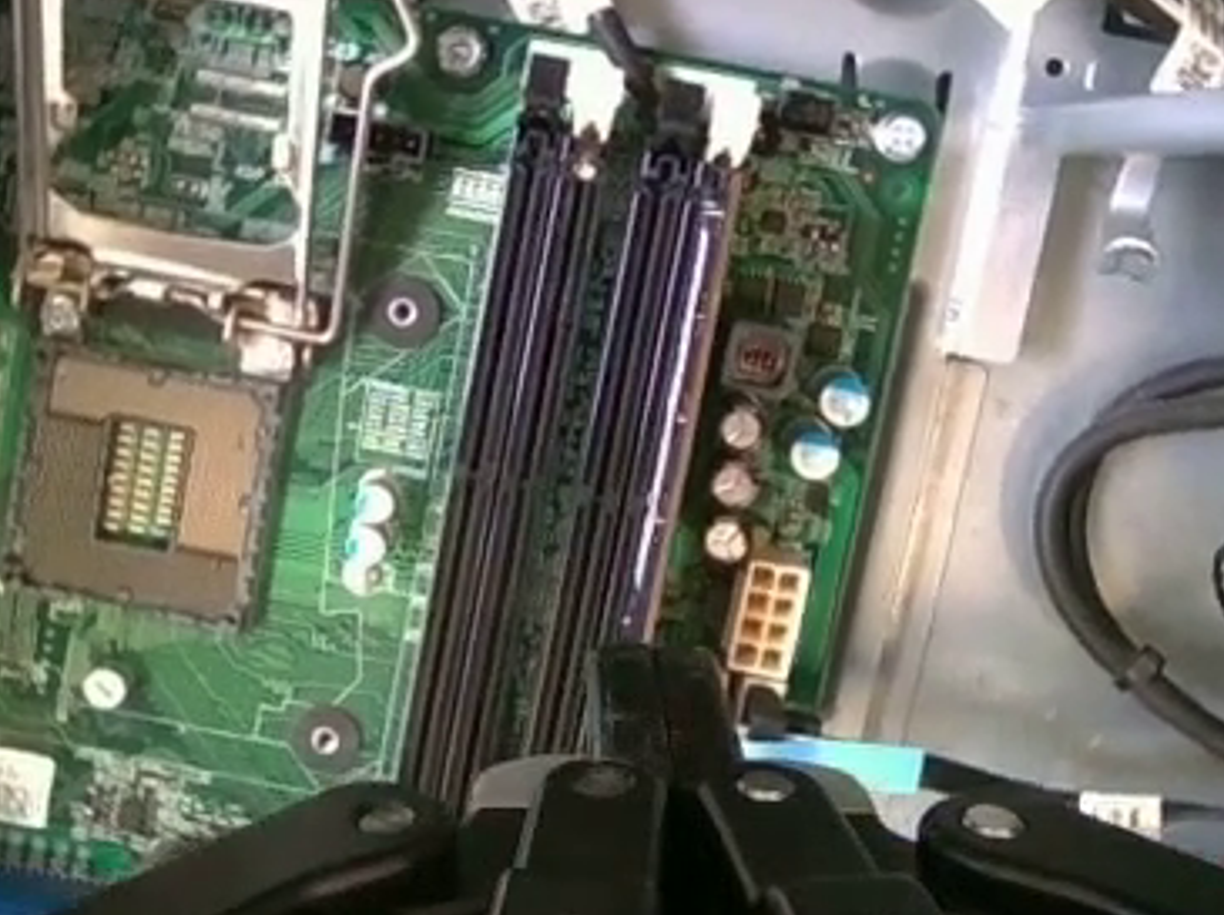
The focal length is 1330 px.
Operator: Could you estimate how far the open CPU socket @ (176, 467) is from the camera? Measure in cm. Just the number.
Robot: 22.2
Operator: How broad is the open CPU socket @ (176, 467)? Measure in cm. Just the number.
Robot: 4.1
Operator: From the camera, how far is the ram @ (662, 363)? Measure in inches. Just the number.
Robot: 8.4
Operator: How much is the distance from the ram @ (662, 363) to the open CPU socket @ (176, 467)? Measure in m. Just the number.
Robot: 0.083
